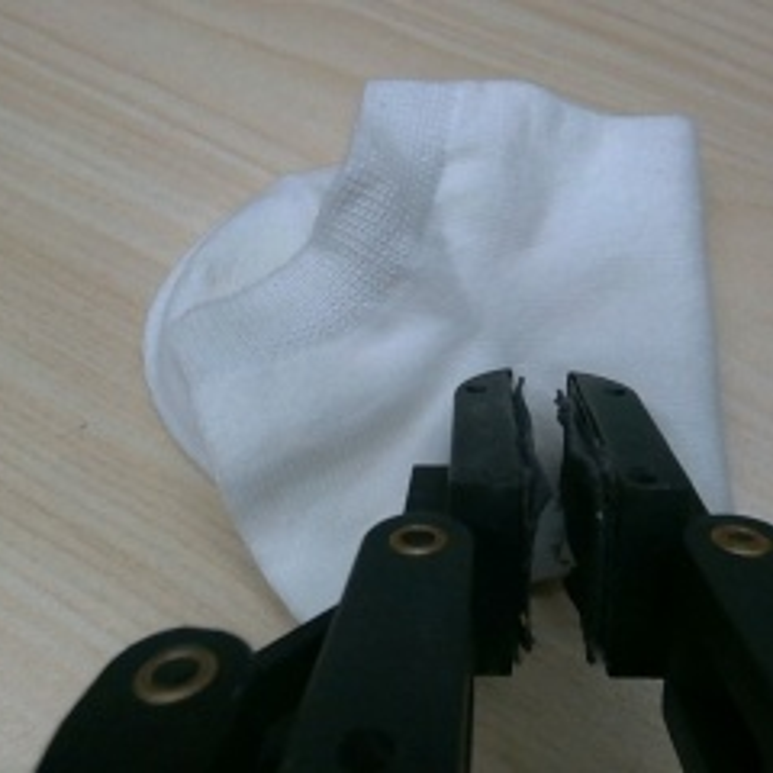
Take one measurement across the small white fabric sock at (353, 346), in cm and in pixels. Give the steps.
Physical size ≈ 9.3 cm
Opposite edges: (156, 397), (702, 258)
Size in the image = sqrt((702 - 156)^2 + (397 - 258)^2) = 563 px
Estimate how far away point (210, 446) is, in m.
0.095
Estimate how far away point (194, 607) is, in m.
0.107
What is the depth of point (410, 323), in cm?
9.9
